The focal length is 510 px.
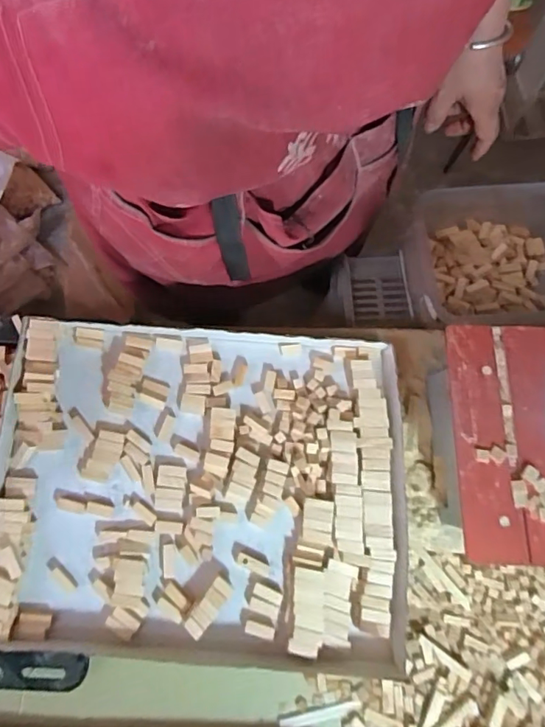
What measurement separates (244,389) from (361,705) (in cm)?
31.0

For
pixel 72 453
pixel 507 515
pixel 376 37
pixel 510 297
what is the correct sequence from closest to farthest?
1. pixel 376 37
2. pixel 507 515
3. pixel 72 453
4. pixel 510 297

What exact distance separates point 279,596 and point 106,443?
0.732 ft

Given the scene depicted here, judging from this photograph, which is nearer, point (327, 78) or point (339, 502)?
point (327, 78)

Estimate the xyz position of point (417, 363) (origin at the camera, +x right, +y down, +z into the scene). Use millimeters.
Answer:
(161, -5, 594)

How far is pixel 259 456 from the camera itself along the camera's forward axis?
0.54m

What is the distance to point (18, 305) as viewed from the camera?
1106 mm

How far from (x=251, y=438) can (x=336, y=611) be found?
6.91 inches

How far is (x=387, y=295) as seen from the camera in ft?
2.44

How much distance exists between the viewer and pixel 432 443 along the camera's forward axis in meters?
0.57

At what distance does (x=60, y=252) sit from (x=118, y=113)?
1.22m

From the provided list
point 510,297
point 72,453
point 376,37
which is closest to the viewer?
point 376,37

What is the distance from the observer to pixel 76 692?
0.51 metres

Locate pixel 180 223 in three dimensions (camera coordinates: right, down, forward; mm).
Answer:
(-78, -119, 408)

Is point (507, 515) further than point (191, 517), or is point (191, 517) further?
point (191, 517)

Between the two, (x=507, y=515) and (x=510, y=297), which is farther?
(x=510, y=297)

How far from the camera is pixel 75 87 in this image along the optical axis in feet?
0.65

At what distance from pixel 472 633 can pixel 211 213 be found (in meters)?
0.47

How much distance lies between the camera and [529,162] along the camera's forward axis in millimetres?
1432

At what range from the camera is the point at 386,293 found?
29.33 inches

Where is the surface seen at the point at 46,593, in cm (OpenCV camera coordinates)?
(-21.7, 21.5, 50.1)

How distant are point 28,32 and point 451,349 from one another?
0.42 meters

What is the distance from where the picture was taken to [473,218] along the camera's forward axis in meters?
0.72
